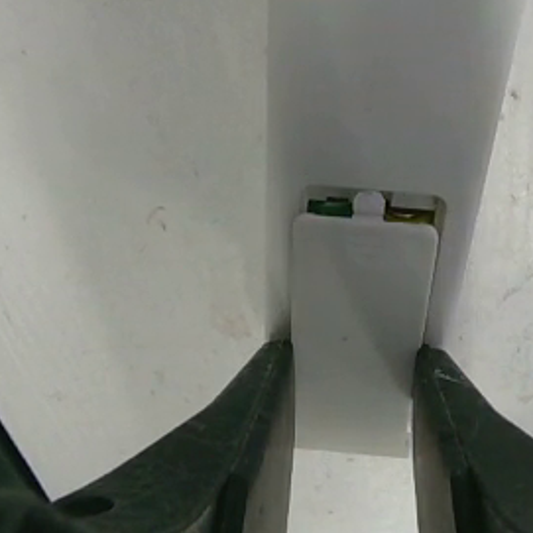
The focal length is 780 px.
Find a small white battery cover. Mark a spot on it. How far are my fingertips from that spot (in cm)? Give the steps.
Where the fingertips would meet: pixel (352, 364), depth ≈ 14.9 cm
Small white battery cover: pixel (360, 274), depth ≈ 13.5 cm
Ahead = object depth − fingertip depth = 13.5 − 14.9 = -1.4 cm
Right of the fingertips ≈ 0.2 cm
Down from the fingertips ≈ -1.7 cm
Straight-line distance = √(ahead² + right² + down²) = √((-1.4)² + 0.2² + (-1.7)²) = 2.2 cm
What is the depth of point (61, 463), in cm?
20.9
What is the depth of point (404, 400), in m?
0.156
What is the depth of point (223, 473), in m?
0.084
